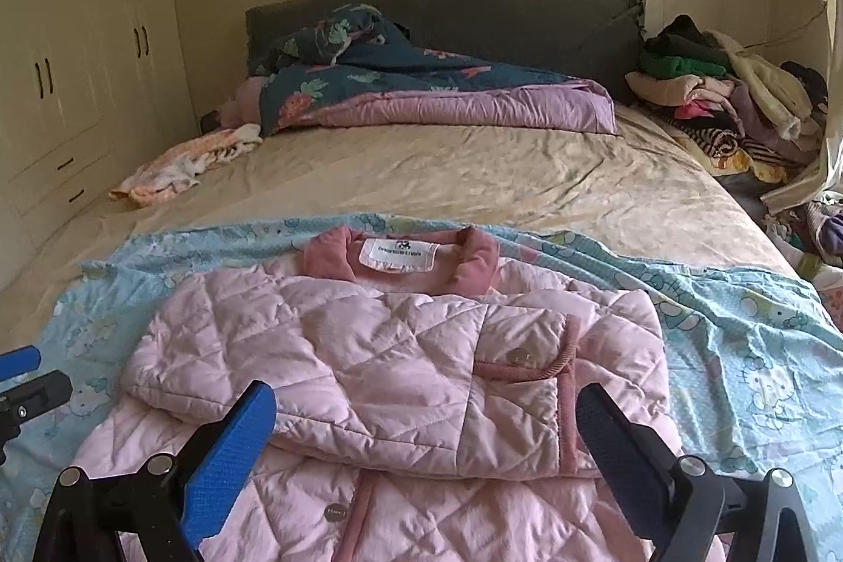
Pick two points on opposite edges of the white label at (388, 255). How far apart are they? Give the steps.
Physical size ~ 9.0 cm
Edge pixels: (359, 255), (434, 255)
Apparent size = 434 - 359 = 75 px
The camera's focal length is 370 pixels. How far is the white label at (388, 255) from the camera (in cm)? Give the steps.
Depth = focal length * physical size / apparent size = 370 * 9.0 / 75 = 44.4 cm
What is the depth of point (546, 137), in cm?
94.5
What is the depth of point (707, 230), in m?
0.542
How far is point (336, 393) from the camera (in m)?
0.254
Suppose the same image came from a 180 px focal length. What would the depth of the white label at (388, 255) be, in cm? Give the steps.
Depth = focal length * physical size / apparent size = 180 * 9.0 / 75 = 21.6 cm
